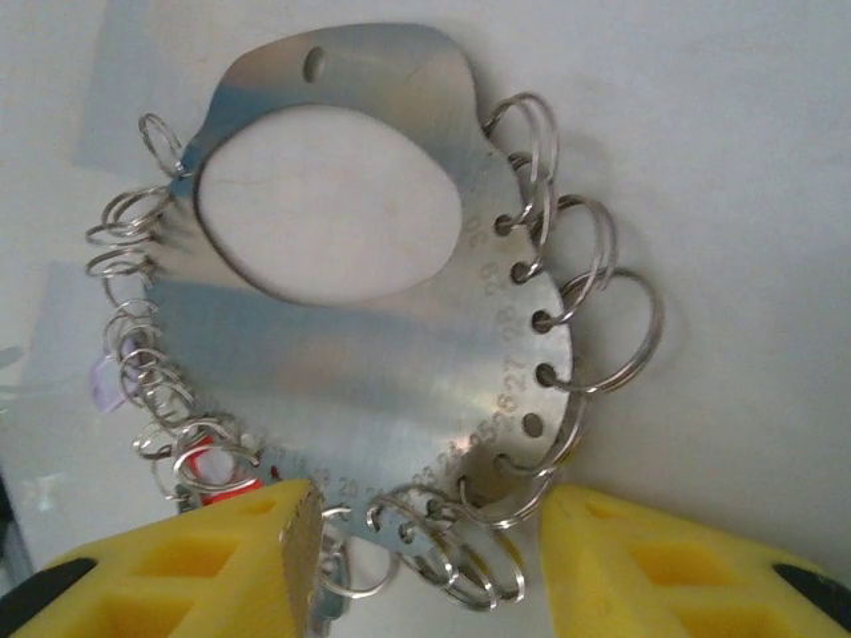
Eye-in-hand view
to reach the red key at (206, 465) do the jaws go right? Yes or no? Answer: No
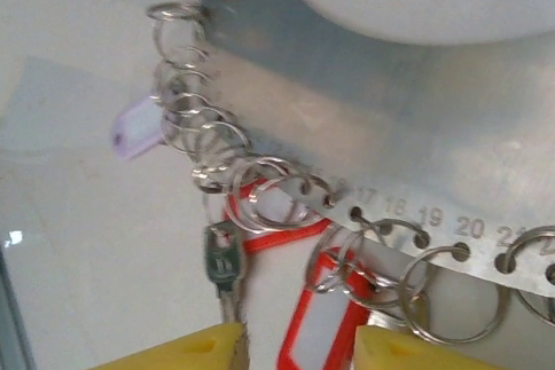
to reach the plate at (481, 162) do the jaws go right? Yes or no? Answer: Yes
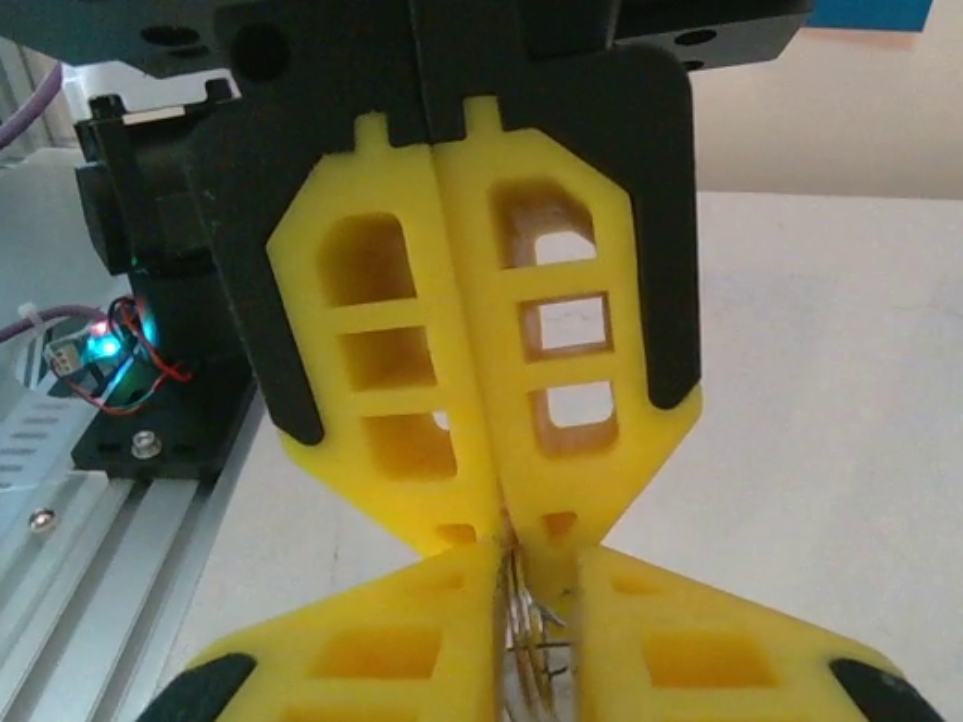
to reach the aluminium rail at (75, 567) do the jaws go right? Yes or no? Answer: No
